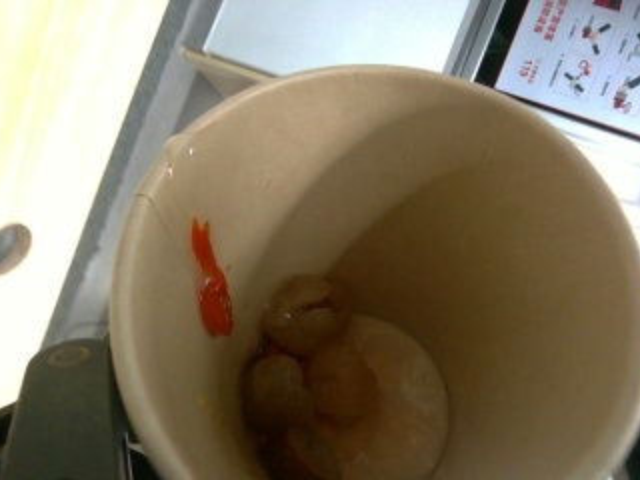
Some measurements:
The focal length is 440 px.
> Compute the norm of the vector from the point at (x=445, y=51) to the cup near (x=389, y=271).
(A) 143.6 cm
(B) 66.8 cm
(A)
> What's the depth to the cup near (x=389, y=271)?
(A) 14.1 cm
(B) 22.5 cm
(C) 8.8 cm
(D) 5.5 cm
(A)
> How far is the point at (x=323, y=203) located from the point at (x=443, y=227)?
(A) 3.1 cm
(B) 6.2 cm
(C) 12.3 cm
(D) 1.6 cm
(A)
> Hey, which is nearer the camera, the point at (x=533, y=223) or the point at (x=445, y=51)?
(A) the point at (x=533, y=223)
(B) the point at (x=445, y=51)
(A)
